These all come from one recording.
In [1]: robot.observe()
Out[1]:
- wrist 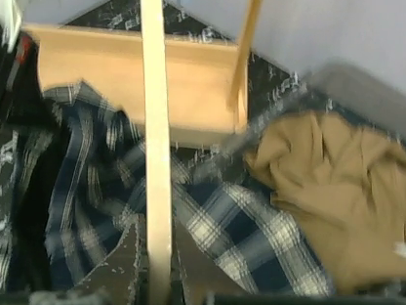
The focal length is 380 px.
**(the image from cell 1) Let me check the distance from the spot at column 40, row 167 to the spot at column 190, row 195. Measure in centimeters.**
20.1 cm

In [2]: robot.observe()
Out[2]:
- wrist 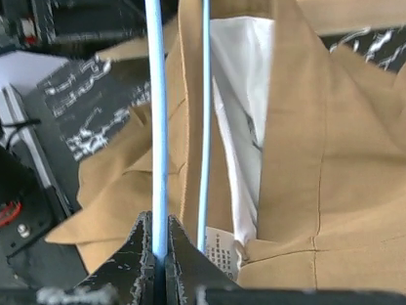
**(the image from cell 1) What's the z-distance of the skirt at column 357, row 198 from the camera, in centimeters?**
59.4 cm

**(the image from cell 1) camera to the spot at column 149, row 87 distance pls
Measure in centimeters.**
11.2 cm

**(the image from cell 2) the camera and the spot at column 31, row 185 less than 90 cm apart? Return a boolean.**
True

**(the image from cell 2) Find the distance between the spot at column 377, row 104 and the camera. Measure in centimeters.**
33.4 cm

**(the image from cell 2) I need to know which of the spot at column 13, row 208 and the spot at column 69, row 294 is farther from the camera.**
The spot at column 13, row 208

